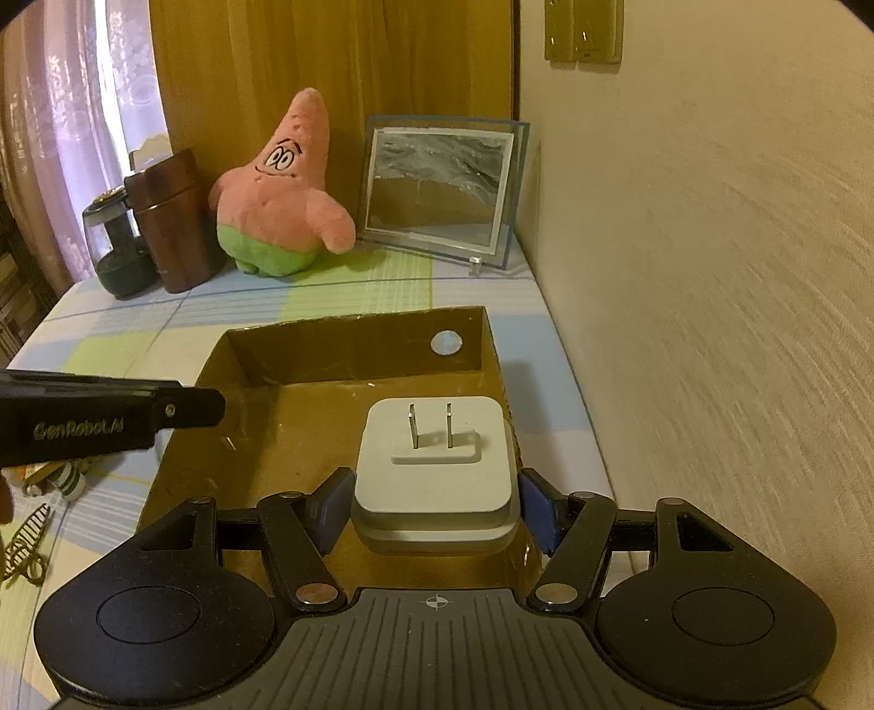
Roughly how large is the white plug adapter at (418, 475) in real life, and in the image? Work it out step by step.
Real size ≈ 5.1 cm
Opposite edges: (357, 477), (516, 474)
Size in pixels = √((516 - 357)² + (477 - 474)²) = 159 px
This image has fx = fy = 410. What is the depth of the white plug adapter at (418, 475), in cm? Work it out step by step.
Depth = focal length · real size / size in pixels = 410 · 5.1 / 159 = 13.2 cm
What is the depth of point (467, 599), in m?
0.06
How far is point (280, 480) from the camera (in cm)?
27.7
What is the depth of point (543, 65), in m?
0.33
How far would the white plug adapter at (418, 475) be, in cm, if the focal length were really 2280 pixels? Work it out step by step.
Depth = focal length · real size / size in pixels = 2280 · 5.1 / 159 = 73.1 cm
